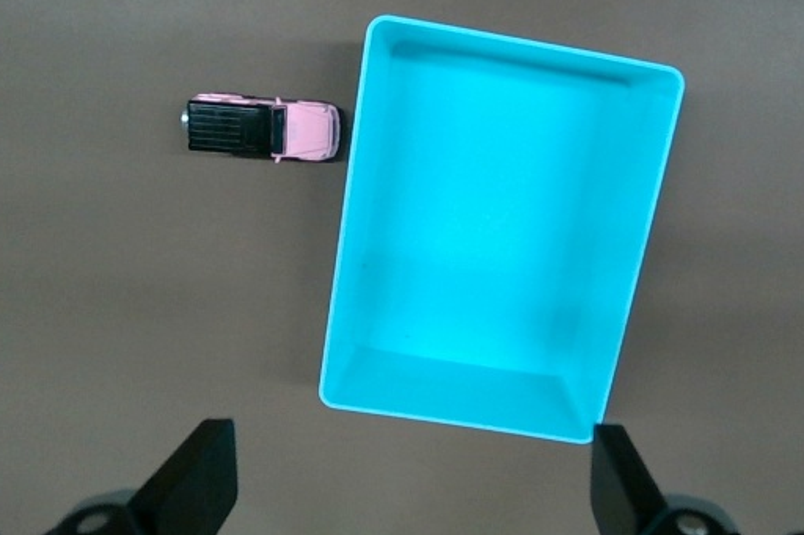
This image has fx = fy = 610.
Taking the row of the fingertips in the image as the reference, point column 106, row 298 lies above it.
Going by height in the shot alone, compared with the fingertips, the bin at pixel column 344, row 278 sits higher.
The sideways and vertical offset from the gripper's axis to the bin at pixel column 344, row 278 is 8 cm left and 3 cm down.
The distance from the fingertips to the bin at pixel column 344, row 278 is 35 cm.
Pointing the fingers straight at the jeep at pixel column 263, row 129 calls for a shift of 15 cm left and 9 cm up.
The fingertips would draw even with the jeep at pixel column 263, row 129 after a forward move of 36 cm.
